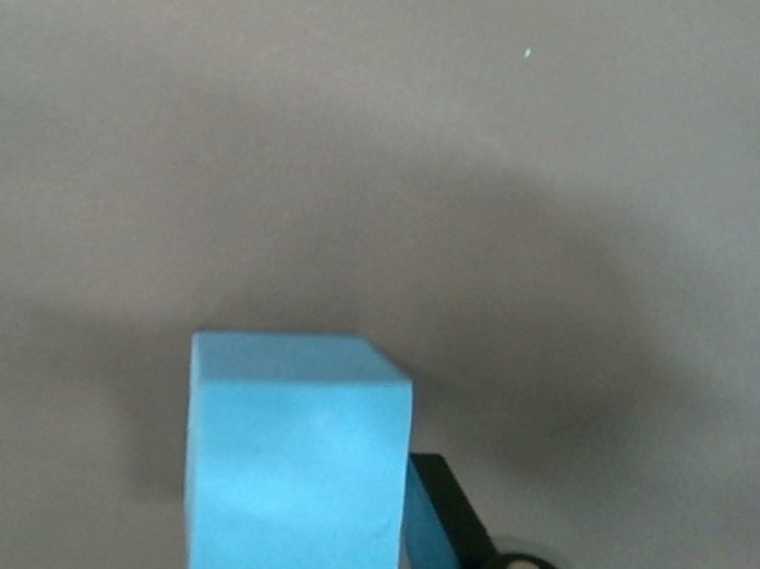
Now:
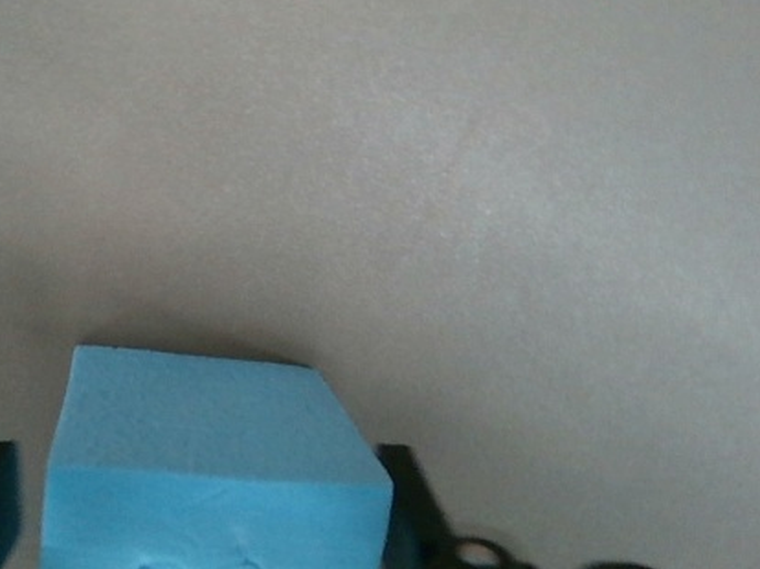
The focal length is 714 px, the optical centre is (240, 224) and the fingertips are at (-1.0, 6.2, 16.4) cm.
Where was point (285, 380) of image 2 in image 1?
[339, 342]
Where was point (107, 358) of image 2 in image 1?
[216, 342]
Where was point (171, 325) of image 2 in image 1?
[256, 316]
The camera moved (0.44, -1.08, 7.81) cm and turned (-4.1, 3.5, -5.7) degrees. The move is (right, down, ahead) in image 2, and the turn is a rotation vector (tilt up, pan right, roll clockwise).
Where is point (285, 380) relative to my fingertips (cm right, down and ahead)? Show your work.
Match in image 1: (339, 342)
Lens distortion: small
Without the rotation = (339, 342) rotated by (4.1, -3.5, 5.7) degrees = (285, 296)
Disparity in y = 296 - 380 = -84 px
Pixels from centre = 296 - 224 = 72 px
Depth = (focal length * move down - pixels from centre * move ahead) / disparity = (714 * (-1.08) - 72 * 7.81) / (-84) = (-771.12 - 562.32) / (-84) = -1333.44 / (-84) = 15.9 cm
Right of the camera = (x - centre x) * depth / focal length = (285 - 240) * 15.9 / 714 = 1.0 cm
Down from the camera = (y - centre y) * depth / focal length = (380 - 224) * 15.9 / 714 = 3.5 cm
From the fingertips = (right, down, depth) - fingertips = (1.0, 3.5, 15.9) - (-1.0, 6.2, 16.4) = (2.0, -2.7, -0.5) cm
Between the fingers? no
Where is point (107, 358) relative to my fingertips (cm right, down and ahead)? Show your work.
Match in image 1: (216, 342)
Lens distortion: small
Without the rotation = (216, 342) rotated by (4.1, -3.5, 5.7) degrees = (164, 285)
Disparity in y = 285 - 358 = -73 px
Pixels from centre = 285 - 224 = 61 px
Depth = (focal length * move down - pixels from centre * move ahead) / disparity = (714 * (-1.08) - 61 * 7.81) / (-73) = (-771.12 - 476.41) / (-73) = -1247.53 / (-73) = 17.1 cm
Right of the camera = (x - centre x) * depth / focal length = (107 - 240) * 17.1 / 714 = -3.2 cm
Down from the camera = (y - centre y) * depth / focal length = (358 - 224) * 17.1 / 714 = 3.2 cm
From the fingertips = (right, down, depth) - fingertips = (-3.2, 3.2, 17.1) - (-1.0, 6.2, 16.4) = (-2.2, -3.0, 0.7) cm
Between the fingers? no
